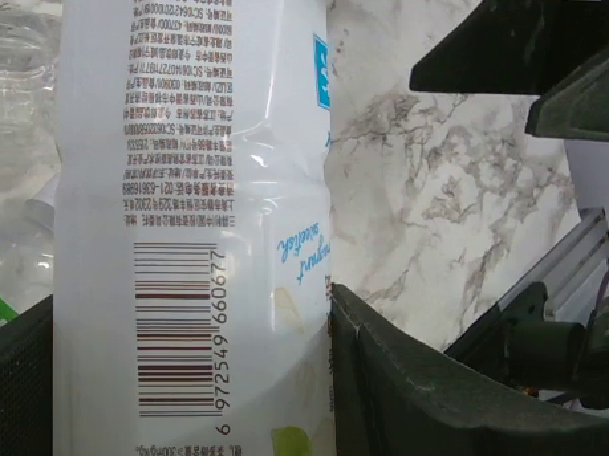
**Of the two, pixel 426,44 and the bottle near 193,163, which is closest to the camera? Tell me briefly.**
That's the bottle near 193,163.

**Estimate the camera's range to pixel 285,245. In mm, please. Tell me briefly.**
Pixel 285,245 sits about 109 mm away.

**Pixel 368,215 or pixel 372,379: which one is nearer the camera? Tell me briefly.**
Pixel 372,379 is closest.

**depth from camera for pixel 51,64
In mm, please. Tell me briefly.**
Pixel 51,64 sits about 265 mm away.

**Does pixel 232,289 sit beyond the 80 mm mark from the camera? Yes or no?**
yes

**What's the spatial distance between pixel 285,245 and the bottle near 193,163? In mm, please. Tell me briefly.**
It's about 23 mm.

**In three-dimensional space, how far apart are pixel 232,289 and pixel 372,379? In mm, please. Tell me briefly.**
Best guess: 28 mm.

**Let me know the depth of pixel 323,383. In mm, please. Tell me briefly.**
It's roughly 114 mm from the lens.

